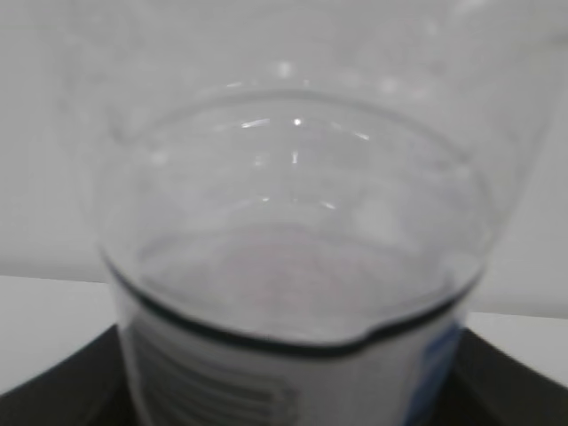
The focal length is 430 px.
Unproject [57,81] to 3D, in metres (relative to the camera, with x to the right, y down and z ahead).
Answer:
(-0.158, -0.080, 0.303)

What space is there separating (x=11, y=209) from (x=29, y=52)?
13.4 centimetres

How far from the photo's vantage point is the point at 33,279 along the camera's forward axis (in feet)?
1.19

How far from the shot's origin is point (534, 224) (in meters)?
0.32

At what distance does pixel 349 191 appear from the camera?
344 mm

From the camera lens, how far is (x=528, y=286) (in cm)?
34.1

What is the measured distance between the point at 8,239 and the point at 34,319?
0.09m

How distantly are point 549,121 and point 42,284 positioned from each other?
1.295 feet

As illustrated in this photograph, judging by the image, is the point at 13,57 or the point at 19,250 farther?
the point at 19,250

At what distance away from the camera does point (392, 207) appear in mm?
345

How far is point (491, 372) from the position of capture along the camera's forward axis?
75mm

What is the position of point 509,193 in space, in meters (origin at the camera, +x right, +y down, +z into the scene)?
(0.162, -0.002, 0.316)

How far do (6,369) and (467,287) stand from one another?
0.33 meters

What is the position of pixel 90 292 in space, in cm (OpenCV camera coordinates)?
(-15.6, 7.6, 35.0)

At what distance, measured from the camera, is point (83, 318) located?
32.4cm

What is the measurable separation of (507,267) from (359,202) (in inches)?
4.80

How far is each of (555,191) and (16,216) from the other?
0.41 meters

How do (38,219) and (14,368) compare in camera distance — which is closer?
(14,368)

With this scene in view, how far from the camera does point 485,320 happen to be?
324 mm

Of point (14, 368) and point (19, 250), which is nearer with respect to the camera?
point (14, 368)

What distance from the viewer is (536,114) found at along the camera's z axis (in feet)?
0.95
